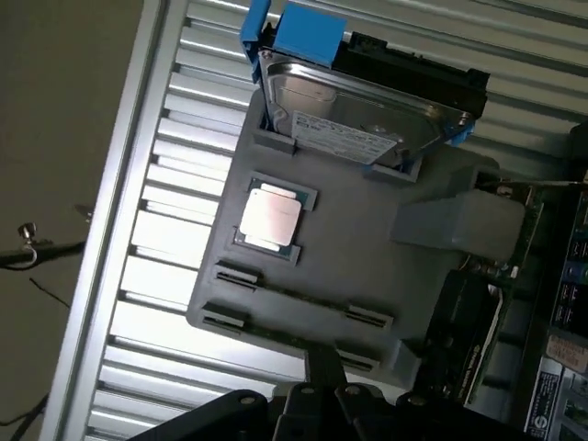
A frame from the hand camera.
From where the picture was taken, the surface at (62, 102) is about 46.1 in away.
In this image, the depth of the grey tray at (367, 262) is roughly 11.8 in.
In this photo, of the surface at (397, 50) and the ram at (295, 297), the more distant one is the ram at (295, 297).
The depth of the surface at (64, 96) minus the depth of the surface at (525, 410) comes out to 34.5 in.
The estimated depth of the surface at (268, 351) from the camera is 12.1 in.
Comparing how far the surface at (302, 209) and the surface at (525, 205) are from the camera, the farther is the surface at (302, 209).
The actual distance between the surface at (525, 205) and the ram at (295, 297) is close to 6.9 in.
